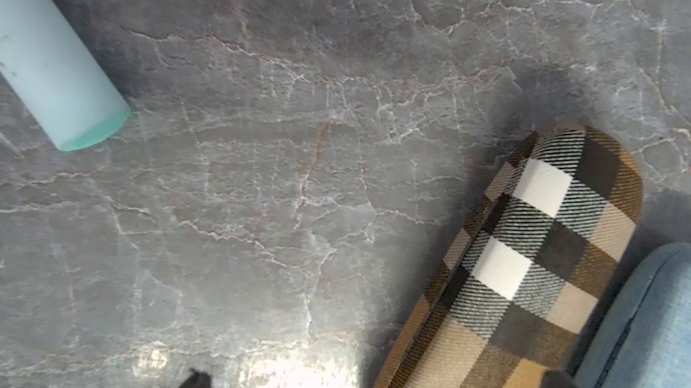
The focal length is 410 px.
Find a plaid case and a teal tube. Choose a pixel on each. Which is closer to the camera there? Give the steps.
Plaid case: pixel (517, 284), depth ≈ 15.2 cm
Teal tube: pixel (1, 2), depth ≈ 12.2 cm
Comparison: 12.2 < 15.2
Answer: teal tube
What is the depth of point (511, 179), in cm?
16.3
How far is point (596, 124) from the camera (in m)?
0.192
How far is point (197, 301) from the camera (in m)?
0.171
